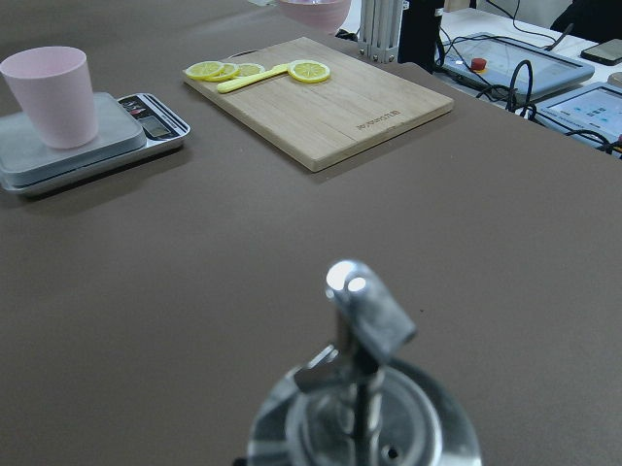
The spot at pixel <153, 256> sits 15.8 inches from the camera.
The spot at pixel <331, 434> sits 7.1 inches from the camera.
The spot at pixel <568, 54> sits 40.3 inches from the camera.
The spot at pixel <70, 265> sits 15.5 inches from the camera.
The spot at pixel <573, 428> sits 11.0 inches from the camera.
